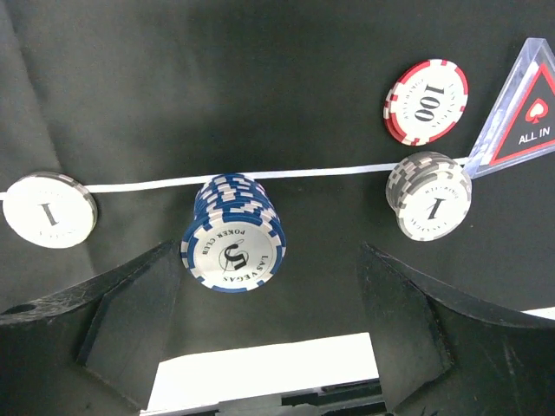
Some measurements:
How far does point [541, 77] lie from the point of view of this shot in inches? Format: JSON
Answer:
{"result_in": 6.5}
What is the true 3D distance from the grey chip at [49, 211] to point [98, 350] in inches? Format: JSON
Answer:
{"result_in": 4.5}
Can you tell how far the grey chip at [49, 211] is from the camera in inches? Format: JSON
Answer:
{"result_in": 6.4}
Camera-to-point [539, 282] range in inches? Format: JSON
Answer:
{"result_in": 9.9}
